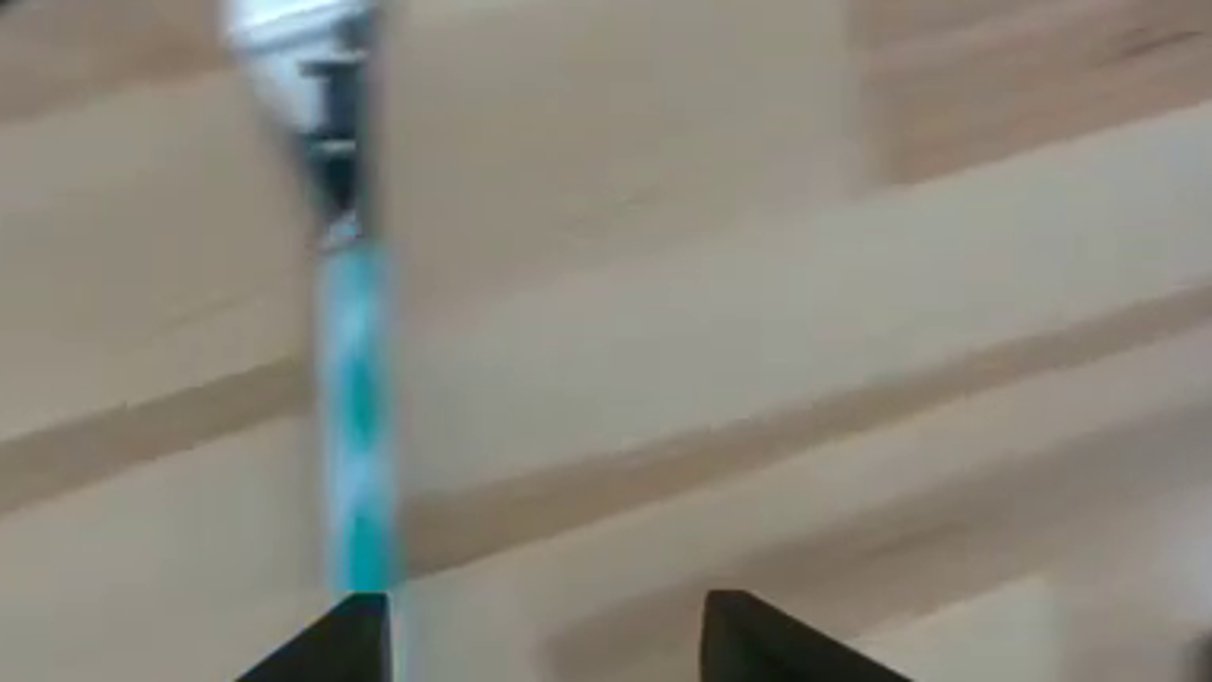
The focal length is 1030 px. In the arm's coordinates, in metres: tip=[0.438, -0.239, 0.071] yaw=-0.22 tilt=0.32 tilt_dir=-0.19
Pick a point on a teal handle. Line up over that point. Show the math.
Teal handle: pixel (356, 452)
Where the gripper would land: (396, 441)
Offset right in the image ≈ -0.007 m
Offset up in the image ≈ -0.001 m
Image right, in the arm's axes = (cos(yaw), sin(yaw)) = (cos(-0.22), sin(-0.22)) = (0.976, -0.218)
Image up, in the arm's axes = (-sin(yaw), cos(yaw)) = (0.218, 0.976)
Move = offset right * image right + offset up * image up = -0.007 * (0.976, -0.218) + (-0.001) * (0.218, 0.976) = (-0.007, 0.001) m
Goal = tip + move = (0.438, -0.239) + (-0.007, 0.001) = (0.431, -0.238) m
Length of the move = sqrt((-0.007)^2 + 0.001^2) = 0.007 m
Lined up before moving (within 0.02 m)? 0.007 < 0.02, so yes
